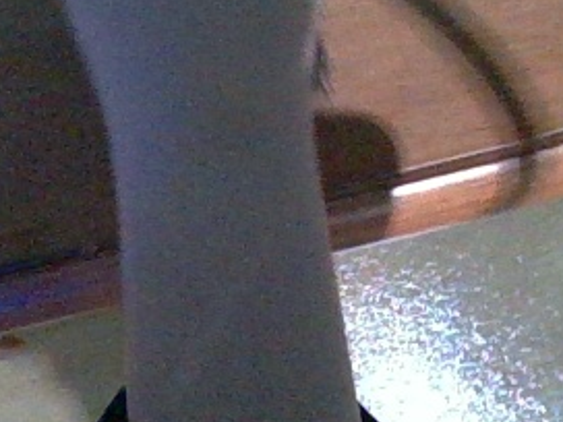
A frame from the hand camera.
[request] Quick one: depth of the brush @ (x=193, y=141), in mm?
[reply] 83 mm.
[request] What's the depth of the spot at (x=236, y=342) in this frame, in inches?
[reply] 3.0 in.
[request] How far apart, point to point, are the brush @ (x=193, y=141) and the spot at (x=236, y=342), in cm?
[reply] 2.1 cm.
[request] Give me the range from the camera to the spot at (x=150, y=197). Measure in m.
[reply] 0.083 m.
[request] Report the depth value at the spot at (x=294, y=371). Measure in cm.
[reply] 7.7 cm.
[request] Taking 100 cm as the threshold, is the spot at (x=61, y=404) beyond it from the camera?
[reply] No.
